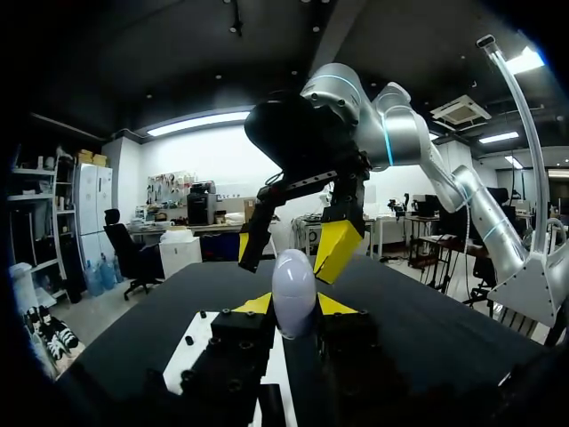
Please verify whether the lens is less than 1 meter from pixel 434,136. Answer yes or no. no
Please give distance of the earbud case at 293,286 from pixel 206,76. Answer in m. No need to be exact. 3.4 meters
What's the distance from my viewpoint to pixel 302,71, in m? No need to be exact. 2.3 meters
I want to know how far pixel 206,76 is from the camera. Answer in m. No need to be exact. 2.0 meters
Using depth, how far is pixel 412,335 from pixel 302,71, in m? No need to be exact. 3.3 meters
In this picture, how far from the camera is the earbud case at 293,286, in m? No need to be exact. 0.1 meters
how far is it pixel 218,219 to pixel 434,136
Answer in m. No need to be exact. 4.7 meters
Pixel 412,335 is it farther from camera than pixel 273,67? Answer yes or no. no
